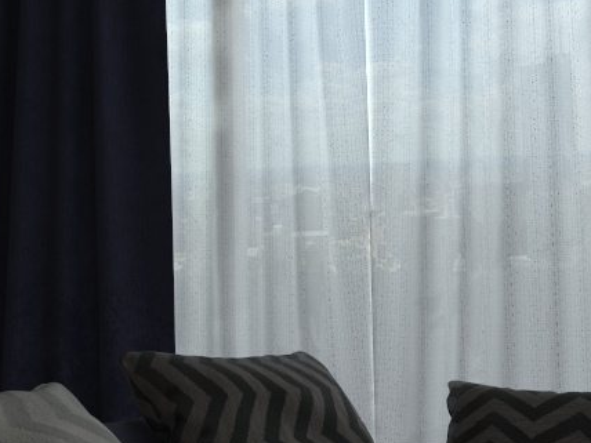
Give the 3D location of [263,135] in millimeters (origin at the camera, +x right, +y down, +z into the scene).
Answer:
(-98, -258, 3660)

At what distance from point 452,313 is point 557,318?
0.30m

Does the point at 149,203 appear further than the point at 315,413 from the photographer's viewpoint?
Yes

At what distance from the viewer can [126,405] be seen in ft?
11.9

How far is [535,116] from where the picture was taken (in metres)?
3.48

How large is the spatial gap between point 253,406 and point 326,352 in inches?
39.7

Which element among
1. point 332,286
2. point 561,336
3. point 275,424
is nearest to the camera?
point 275,424

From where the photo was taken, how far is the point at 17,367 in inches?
146

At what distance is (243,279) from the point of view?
366cm

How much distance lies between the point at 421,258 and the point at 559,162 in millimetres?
466

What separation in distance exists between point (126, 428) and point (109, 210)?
1313 millimetres

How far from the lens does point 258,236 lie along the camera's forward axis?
3676 mm

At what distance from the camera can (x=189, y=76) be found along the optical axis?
3752 mm

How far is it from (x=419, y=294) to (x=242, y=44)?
0.95 m

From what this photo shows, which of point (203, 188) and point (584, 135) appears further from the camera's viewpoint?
point (203, 188)

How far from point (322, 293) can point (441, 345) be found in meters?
0.38

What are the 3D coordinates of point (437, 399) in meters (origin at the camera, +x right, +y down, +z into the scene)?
(0.40, 0.50, 3.46)

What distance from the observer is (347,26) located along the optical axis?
3.63 metres

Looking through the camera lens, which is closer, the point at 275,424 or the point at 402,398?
the point at 275,424

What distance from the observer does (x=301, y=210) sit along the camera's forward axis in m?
3.57

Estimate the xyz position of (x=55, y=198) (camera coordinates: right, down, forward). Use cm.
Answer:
(-74, -7, 375)

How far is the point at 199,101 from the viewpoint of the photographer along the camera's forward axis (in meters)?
3.77

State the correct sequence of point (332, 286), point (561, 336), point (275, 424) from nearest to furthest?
1. point (275, 424)
2. point (561, 336)
3. point (332, 286)
